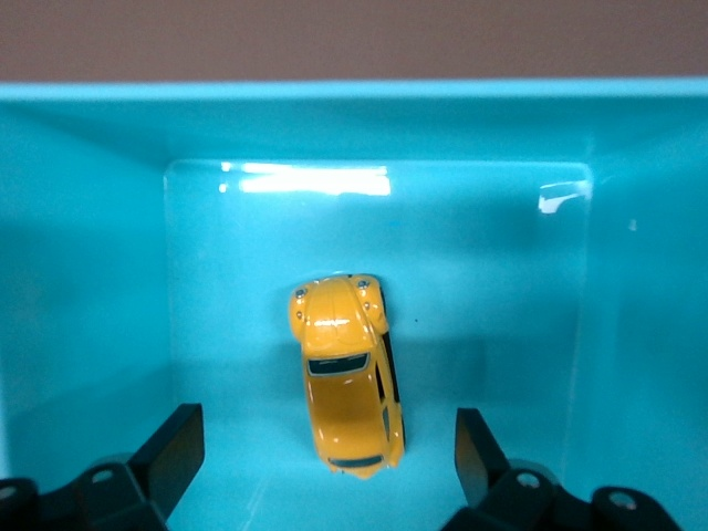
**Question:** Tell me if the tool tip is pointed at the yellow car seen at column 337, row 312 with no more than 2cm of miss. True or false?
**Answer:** false

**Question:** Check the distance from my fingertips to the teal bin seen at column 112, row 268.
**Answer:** The distance separating the teal bin from the fingertips is 12.4cm.

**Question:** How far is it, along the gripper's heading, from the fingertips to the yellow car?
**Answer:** The yellow car lies ahead of the gripper tips, along the gripper axis, by 4.7cm.

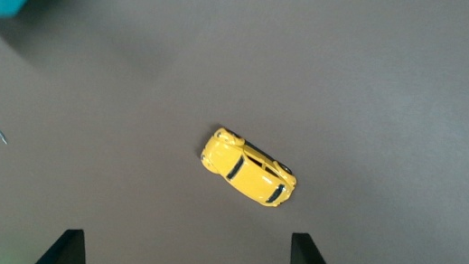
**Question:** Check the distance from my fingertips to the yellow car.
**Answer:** The distance separating the yellow car from the fingertips is 20.5cm.

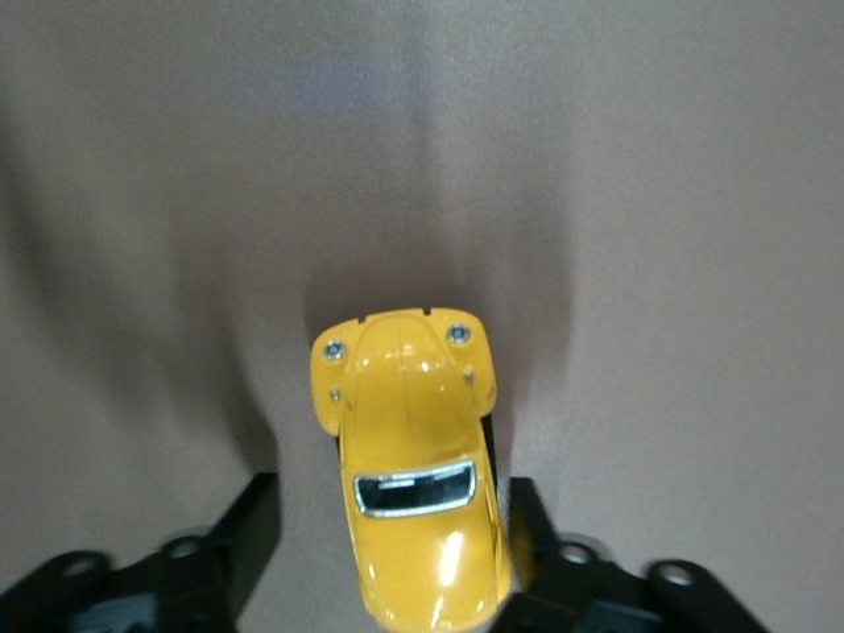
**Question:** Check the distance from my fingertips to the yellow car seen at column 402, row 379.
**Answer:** The distance separating the yellow car from the fingertips is 6.5cm.

